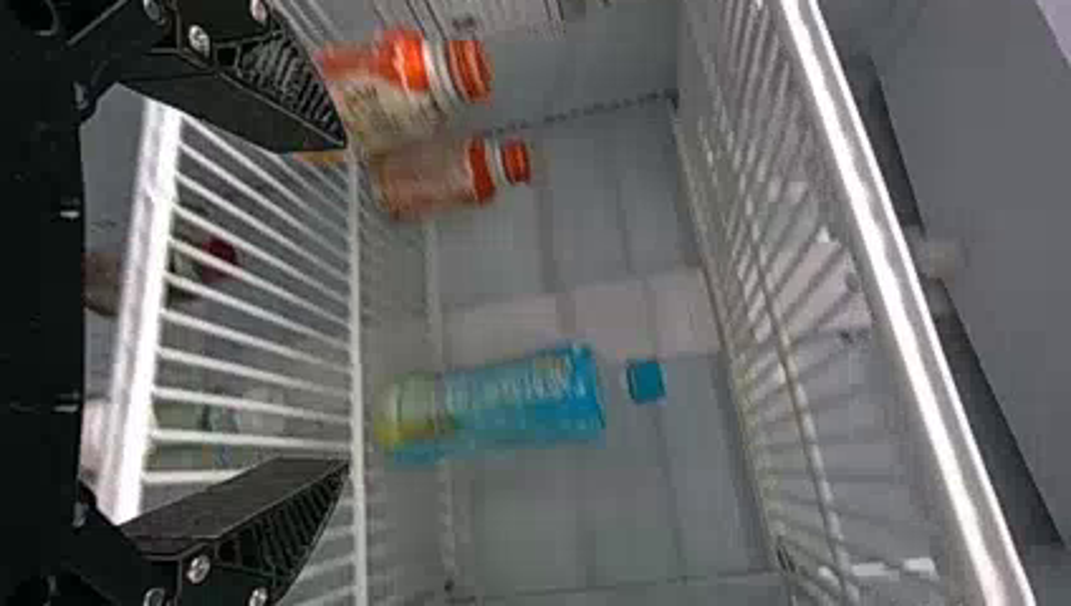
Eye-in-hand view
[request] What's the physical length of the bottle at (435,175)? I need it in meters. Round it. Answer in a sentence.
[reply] The span of the bottle at (435,175) along its longest direction is 0.13 meters.
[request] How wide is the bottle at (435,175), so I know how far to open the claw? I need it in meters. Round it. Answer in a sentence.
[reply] The bottle at (435,175) has a width of 0.05 meters.
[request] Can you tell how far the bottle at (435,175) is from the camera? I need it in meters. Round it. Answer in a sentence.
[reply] In camera coordinates, the bottle at (435,175) has a depth of 0.44 meters.
